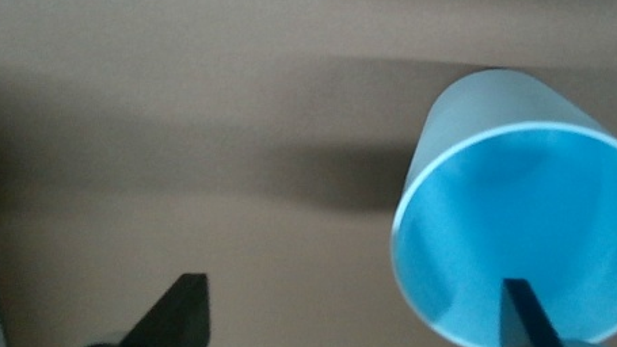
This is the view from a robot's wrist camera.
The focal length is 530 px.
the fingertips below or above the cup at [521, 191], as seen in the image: below
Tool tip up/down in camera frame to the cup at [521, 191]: up
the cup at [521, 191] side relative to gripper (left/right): right
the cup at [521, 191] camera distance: 22.1 centimeters
